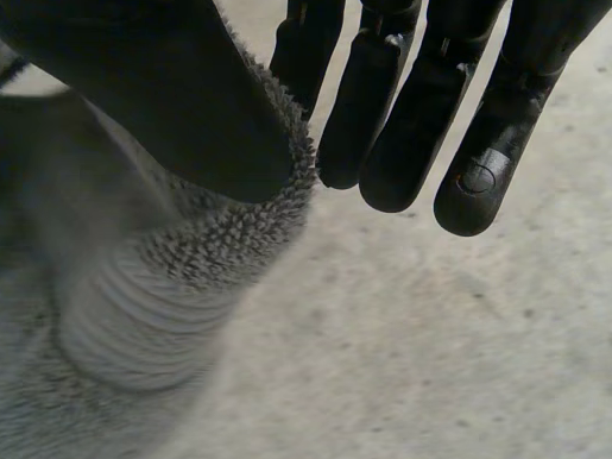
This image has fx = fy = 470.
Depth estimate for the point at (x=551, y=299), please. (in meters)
around 0.556 m
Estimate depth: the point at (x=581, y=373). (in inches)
around 20.9 in
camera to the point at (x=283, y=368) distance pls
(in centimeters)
around 52.9 cm
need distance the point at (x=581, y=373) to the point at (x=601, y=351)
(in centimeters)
around 3.8 cm
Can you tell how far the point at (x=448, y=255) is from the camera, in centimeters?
around 57.1 cm
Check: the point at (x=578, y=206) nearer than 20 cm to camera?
nope
